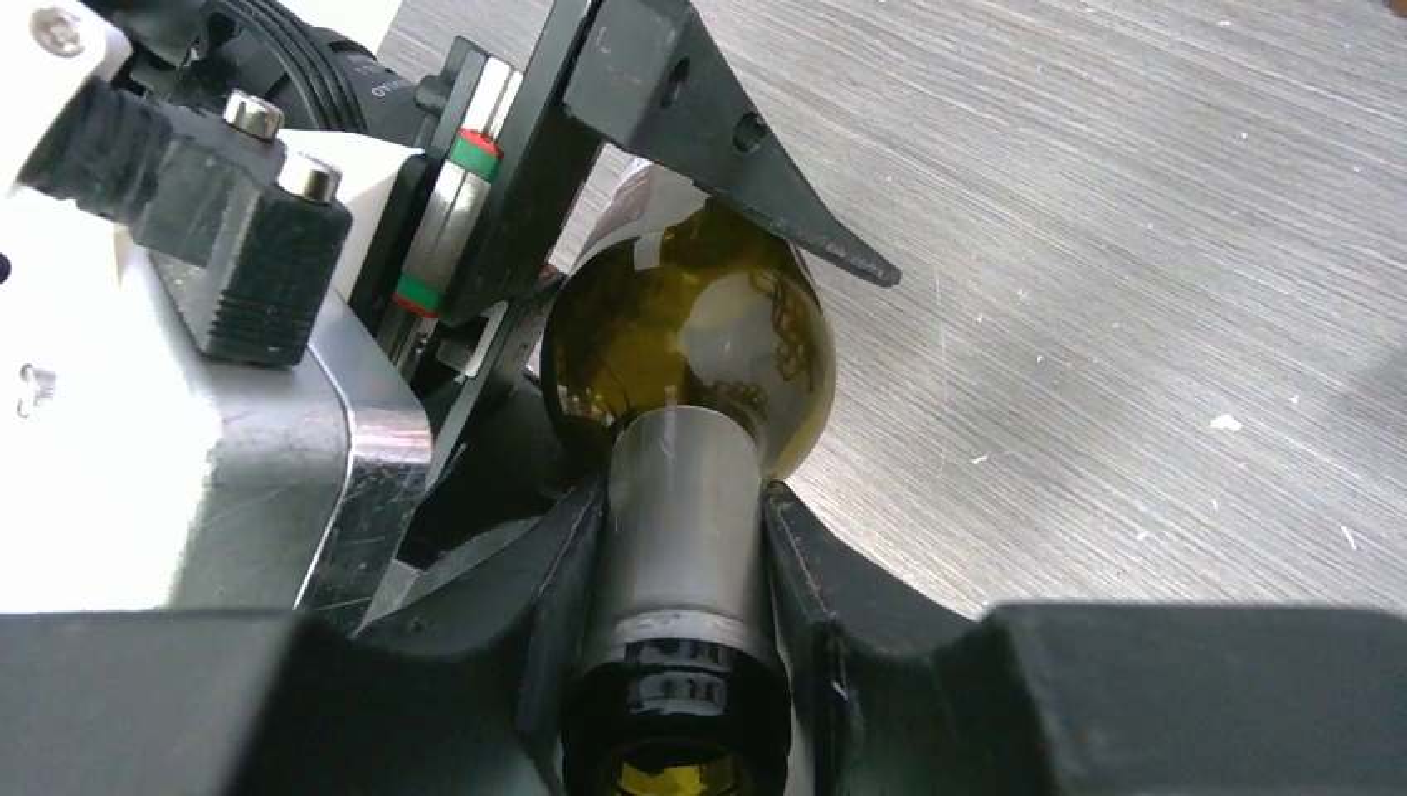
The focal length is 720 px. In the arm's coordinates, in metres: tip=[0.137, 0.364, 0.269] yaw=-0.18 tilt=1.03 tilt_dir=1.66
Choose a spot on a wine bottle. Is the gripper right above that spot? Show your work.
Wine bottle: pixel (689, 355)
Going straight down, the gripper lands at: (680, 493)
Gap right in the image ≈ 0.003 m
Gap up in the image ≈ 0.028 m
Image right, in the arm's axes = (cos(yaw), sin(yaw)) = (cos(-0.18), sin(-0.18)) = (0.984, -0.179)
Image up, in the arm's axes = (-sin(yaw), cos(yaw)) = (0.179, 0.984)
Move = gap right · image right + gap up · image up = 0.003 · (0.984, -0.179) + 0.028 · (0.179, 0.984) = (0.008, 0.027) m
New position = tip + move = (0.137, 0.364) + (0.008, 0.027) = (0.145, 0.391) m
Length of the move = √(0.008² + 0.027²) = 0.028 m
Lined up (within 0.02 m)? 0.028 ≥ 0.02, so no
